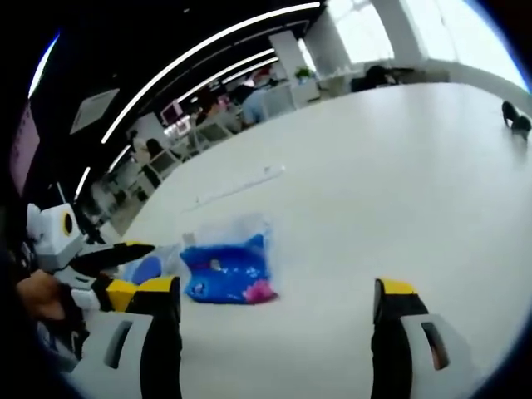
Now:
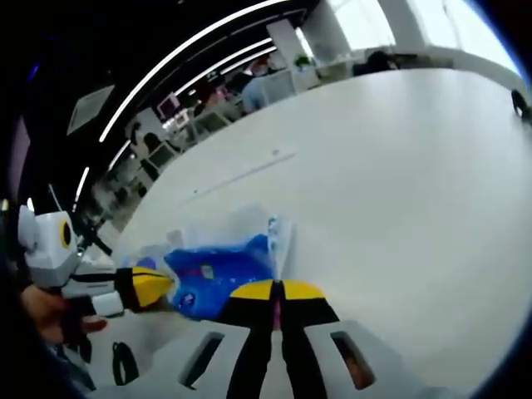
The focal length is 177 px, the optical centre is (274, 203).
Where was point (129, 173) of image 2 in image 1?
[128, 176]
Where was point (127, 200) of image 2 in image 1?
[126, 203]
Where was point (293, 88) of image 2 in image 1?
[293, 103]
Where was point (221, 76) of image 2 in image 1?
[223, 86]
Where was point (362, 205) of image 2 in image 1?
[330, 218]
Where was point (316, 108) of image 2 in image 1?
[308, 127]
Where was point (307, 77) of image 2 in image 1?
[307, 89]
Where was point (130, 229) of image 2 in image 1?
[131, 231]
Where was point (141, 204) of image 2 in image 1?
[144, 209]
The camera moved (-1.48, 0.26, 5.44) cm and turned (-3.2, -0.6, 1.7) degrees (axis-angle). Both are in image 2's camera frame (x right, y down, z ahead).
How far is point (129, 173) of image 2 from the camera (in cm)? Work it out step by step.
Same point in image 1: (128, 176)
Lens distortion: too large to triangulate
Depth by eye ≈ 363.4 cm
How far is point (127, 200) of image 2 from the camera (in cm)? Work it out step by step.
Same point in image 1: (126, 203)
Lens distortion: too large to triangulate
Depth by eye ≈ 356.5 cm
